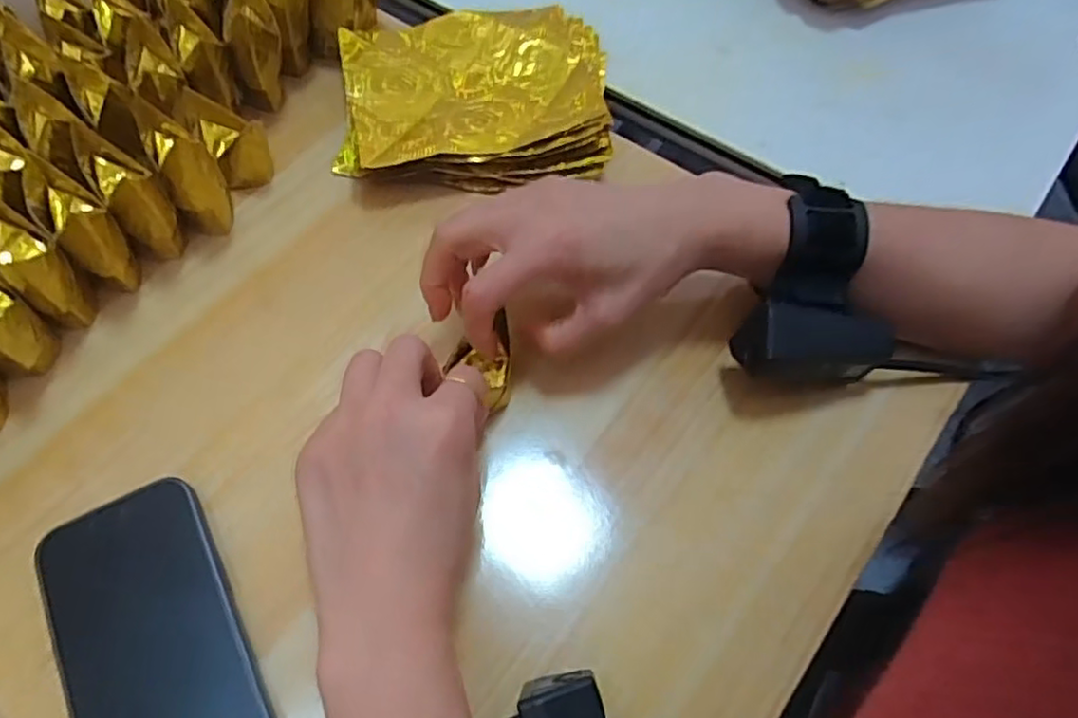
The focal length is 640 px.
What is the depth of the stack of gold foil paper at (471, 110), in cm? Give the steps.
Edge pixels: (346, 107), (606, 93)
Actual span: about 17.0 cm
Span in the image = sqrt((606 - 346)^2 + (107 - 93)^2) = 260 px
Depth = focal length * actual span / span in the image = 640 * 17.0 / 260 = 41.8 cm
